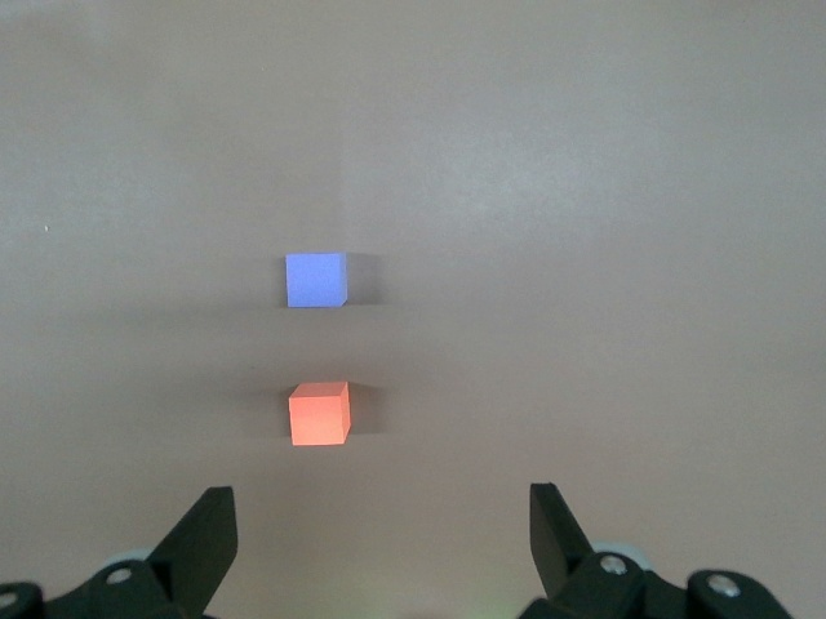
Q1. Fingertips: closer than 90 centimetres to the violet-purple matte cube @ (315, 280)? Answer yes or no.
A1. Yes.

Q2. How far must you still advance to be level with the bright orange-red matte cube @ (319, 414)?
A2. About 41.8 centimetres.

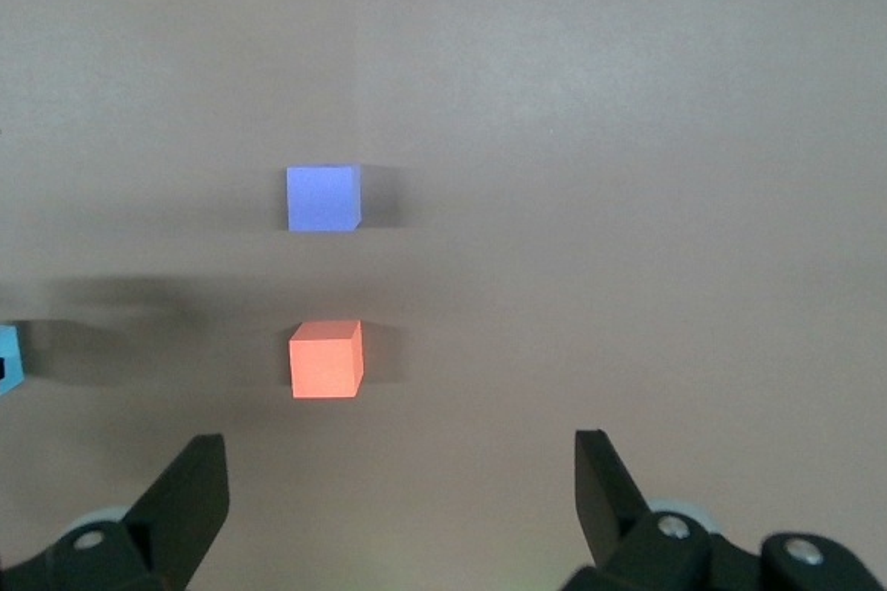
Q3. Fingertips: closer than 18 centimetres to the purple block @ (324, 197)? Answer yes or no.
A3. No.

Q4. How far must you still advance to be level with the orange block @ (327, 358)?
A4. About 40.4 centimetres.

